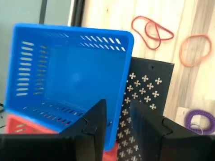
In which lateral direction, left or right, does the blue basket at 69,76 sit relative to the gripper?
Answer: Left.
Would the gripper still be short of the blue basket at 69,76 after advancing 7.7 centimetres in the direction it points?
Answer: Yep.
